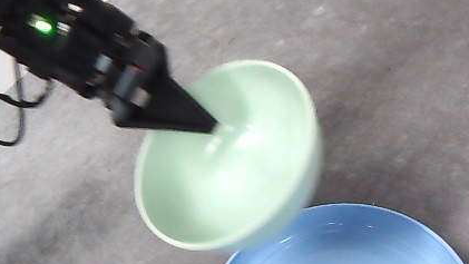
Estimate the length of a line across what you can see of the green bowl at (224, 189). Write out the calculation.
Real size ≈ 14.3 cm
Edges: (162, 239), (303, 85)
Apparent size = √((303 − 162)² + (239 − 85)²) = 209 px
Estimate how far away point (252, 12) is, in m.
0.698
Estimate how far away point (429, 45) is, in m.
0.536
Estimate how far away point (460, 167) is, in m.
0.432
